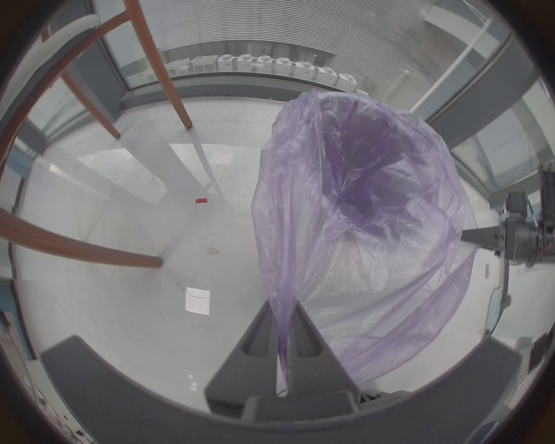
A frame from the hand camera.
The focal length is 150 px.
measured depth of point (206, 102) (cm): 43
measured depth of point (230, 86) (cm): 40
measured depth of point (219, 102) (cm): 43
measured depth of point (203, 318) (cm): 29
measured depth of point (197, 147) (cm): 38
